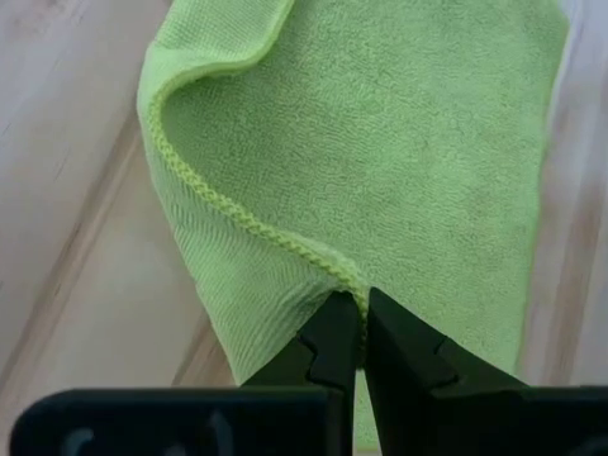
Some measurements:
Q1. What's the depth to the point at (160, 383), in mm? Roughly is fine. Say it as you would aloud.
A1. One hundred sixty-four millimetres

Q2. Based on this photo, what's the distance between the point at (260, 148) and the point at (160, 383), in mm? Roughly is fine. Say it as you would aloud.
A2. One hundred five millimetres

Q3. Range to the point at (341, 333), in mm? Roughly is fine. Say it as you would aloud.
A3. Seventy-five millimetres

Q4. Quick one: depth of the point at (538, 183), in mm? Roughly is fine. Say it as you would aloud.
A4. Two hundred sixty-one millimetres

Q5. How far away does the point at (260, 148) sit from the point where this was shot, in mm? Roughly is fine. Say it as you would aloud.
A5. One hundred eighty millimetres

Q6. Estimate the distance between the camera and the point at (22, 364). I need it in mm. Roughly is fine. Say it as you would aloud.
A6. One hundred forty-five millimetres

